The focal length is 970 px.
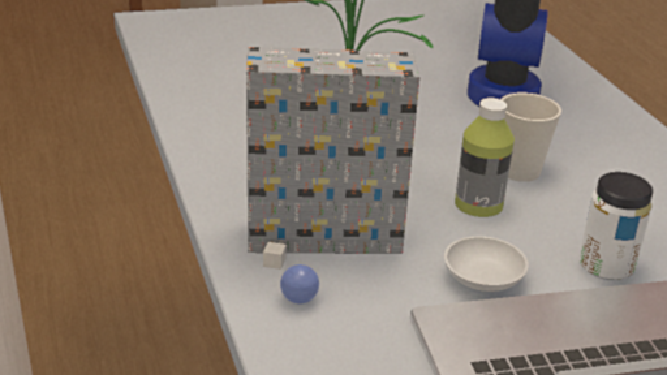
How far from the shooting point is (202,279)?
7.711 ft

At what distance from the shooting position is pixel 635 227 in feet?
3.276

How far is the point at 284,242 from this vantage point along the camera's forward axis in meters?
1.052

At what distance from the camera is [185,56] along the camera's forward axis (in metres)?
1.492

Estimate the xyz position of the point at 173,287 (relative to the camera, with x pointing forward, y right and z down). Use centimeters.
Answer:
(231.9, -37.9, 23.7)

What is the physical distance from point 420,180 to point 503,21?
277 millimetres

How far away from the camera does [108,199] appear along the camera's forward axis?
2.638 metres

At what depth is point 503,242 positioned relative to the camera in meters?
1.053

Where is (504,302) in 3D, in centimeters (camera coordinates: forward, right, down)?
(97.9, 17.5, 11.8)

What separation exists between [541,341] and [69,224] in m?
1.827

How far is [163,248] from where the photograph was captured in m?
2.456

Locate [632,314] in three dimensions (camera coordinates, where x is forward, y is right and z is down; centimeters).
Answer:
(97.0, 30.6, 13.0)

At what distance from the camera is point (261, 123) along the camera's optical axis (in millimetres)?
976

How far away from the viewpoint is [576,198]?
1.186m
